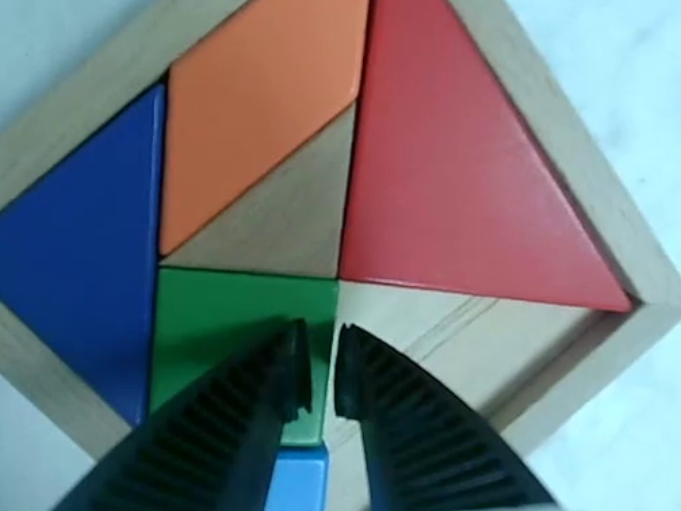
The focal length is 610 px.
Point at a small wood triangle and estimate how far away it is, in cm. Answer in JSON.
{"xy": [280, 228], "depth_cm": 12.0}
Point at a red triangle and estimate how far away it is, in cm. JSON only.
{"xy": [460, 210], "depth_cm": 12.7}
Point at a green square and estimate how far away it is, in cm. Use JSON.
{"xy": [214, 313], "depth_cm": 11.9}
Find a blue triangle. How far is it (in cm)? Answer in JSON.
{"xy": [67, 255], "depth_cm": 11.4}
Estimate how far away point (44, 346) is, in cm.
11.6
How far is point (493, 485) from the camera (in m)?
0.084
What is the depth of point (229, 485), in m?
0.087
